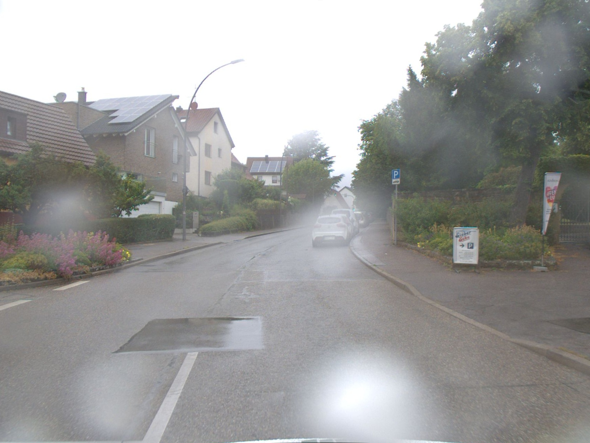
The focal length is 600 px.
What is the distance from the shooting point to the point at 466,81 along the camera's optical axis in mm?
20127

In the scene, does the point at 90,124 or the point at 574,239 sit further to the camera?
the point at 90,124

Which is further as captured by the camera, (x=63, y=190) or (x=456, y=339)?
(x=63, y=190)

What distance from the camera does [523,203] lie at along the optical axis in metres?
21.1

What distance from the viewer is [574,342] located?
6.73 meters

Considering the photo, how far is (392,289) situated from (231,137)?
5873 centimetres

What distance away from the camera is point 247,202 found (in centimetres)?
5459

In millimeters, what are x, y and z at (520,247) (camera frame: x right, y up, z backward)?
(6131, -662, -16012)

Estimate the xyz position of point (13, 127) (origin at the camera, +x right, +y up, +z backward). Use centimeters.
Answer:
(-1417, 452, -3050)

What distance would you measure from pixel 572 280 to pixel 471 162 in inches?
618

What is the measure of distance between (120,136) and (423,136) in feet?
83.0

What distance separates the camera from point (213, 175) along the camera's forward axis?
63217mm

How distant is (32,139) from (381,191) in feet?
84.5

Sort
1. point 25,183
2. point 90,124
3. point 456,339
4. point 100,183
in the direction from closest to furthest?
point 456,339
point 25,183
point 100,183
point 90,124

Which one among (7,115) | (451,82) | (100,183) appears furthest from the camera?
(7,115)

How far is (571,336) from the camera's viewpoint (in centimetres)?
696

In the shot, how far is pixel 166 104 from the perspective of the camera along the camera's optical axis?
157 feet

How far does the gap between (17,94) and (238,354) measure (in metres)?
30.8

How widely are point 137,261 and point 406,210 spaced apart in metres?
10.8

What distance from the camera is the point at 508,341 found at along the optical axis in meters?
7.20

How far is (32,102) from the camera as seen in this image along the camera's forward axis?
110 feet

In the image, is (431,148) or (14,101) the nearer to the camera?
(431,148)

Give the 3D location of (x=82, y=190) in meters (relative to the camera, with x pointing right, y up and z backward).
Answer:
(-10.35, 1.42, -29.40)
